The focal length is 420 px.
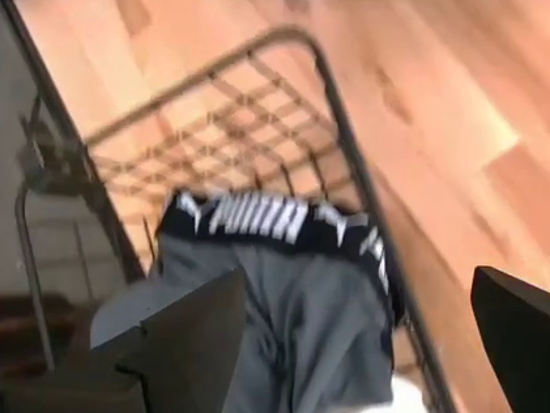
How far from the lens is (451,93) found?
0.281 m

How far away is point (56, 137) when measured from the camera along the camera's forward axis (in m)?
0.452

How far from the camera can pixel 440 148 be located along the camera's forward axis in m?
0.283

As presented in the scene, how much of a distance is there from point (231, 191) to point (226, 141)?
43mm

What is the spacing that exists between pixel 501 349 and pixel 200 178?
317mm

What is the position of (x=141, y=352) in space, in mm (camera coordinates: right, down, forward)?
(-20, 22, 66)

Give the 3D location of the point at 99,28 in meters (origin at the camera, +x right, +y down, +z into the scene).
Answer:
(-0.173, -0.178, 0.446)

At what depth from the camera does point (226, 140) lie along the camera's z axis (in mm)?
366

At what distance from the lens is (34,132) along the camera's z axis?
430 mm

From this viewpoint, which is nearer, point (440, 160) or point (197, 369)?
point (197, 369)

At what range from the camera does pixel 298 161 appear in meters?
0.333

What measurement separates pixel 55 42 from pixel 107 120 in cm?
12.2

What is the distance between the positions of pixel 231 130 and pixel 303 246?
0.170m

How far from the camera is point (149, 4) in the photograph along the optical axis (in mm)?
418

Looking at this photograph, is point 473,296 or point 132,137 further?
point 132,137

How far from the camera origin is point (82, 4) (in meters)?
0.461

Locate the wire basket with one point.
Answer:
(357,166)

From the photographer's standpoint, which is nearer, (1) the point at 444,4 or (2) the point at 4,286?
(1) the point at 444,4
